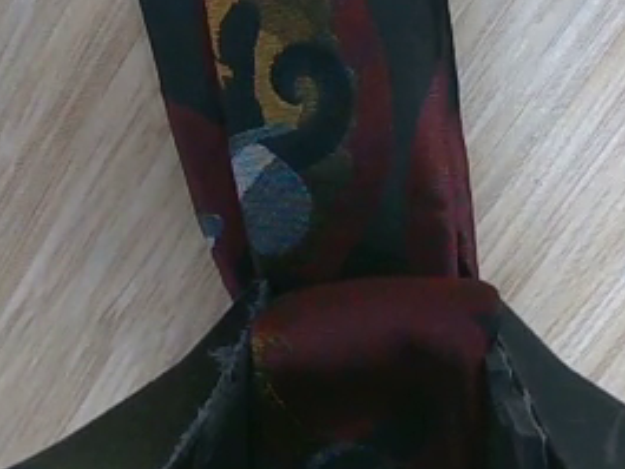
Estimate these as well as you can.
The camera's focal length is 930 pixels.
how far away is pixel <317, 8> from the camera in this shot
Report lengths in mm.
roughly 132 millimeters
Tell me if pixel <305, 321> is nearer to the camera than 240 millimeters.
yep
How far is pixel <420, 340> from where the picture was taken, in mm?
roughly 116 millimeters
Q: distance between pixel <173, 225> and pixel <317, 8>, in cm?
roughly 4.3 centimeters
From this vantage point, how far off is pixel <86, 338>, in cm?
roughly 15.8 centimeters
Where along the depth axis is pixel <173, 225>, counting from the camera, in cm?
roughly 15.0 centimeters
